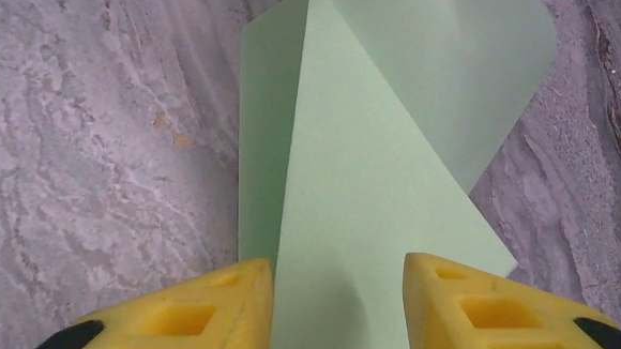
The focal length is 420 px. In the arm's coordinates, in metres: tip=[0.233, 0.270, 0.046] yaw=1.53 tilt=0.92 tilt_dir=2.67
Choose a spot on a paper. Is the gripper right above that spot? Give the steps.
Paper: pixel (391, 75)
Going straight down, the gripper lands at: (317, 276)
Gap right in the image: about 0.020 m
Gap up in the image: about 0.055 m
Image right, in the arm's axes = (cos(yaw), sin(yaw)) = (cos(1.53), sin(1.53)) = (0.041, 0.999)
Image up, in the arm's axes = (-sin(yaw), cos(yaw)) = (-0.999, 0.041)
Move = gap right * image right + gap up * image up = 0.020 * (0.041, 0.999) + 0.055 * (-0.999, 0.041) = (-0.054, 0.022) m
Target = tip + move = (0.233, 0.270) + (-0.054, 0.022) = (0.179, 0.292) m
Distance to move = sqrt((-0.054)^2 + 0.022^2) = 0.058 m
Lined up (within 0.02 m)? 0.058 >= 0.02, so no
